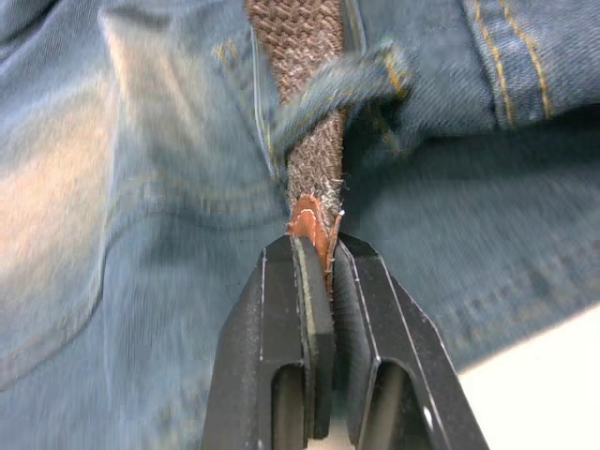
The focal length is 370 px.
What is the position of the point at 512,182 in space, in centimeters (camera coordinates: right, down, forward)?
(6.1, -1.2, 10.4)

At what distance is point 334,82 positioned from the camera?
0.328 feet

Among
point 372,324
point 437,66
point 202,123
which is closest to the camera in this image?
point 372,324

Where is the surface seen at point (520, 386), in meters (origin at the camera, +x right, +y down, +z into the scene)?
(0.061, 0.044, 0.099)

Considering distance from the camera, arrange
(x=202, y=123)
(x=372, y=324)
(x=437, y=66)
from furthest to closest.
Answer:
(x=202, y=123) → (x=437, y=66) → (x=372, y=324)

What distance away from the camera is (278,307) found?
2.60 inches

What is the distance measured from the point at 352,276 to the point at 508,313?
0.184 feet

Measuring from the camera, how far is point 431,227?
10.6 centimetres

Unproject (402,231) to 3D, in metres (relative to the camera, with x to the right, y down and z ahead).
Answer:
(0.030, 0.002, 0.106)

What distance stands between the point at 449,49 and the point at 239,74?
0.262ft

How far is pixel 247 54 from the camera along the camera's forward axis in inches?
5.47

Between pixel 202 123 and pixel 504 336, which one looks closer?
pixel 504 336

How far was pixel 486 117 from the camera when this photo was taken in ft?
0.298

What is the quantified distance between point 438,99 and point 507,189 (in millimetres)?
36

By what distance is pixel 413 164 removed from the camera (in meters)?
0.106

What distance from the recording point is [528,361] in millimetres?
100

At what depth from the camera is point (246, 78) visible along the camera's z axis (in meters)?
0.137

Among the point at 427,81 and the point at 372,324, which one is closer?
the point at 372,324

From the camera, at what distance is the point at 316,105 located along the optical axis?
101 mm

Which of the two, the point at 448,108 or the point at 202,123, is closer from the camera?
the point at 448,108

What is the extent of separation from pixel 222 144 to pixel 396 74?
6.8 cm

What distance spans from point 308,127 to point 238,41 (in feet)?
0.222
